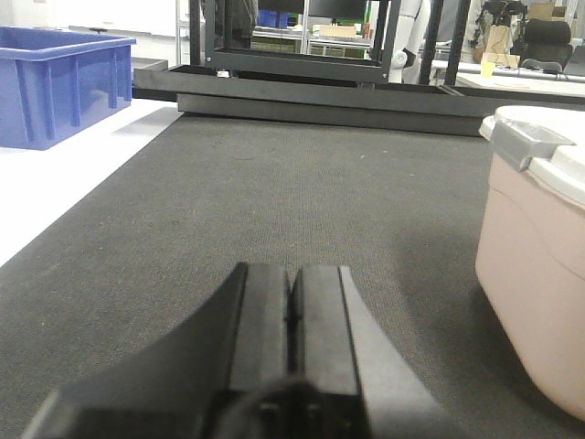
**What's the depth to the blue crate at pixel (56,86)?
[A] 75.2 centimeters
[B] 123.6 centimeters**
[A]

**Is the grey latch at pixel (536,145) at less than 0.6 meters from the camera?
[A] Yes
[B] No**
[A]

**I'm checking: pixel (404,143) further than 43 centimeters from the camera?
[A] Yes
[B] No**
[A]

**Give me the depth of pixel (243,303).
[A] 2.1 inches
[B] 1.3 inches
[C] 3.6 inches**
[C]

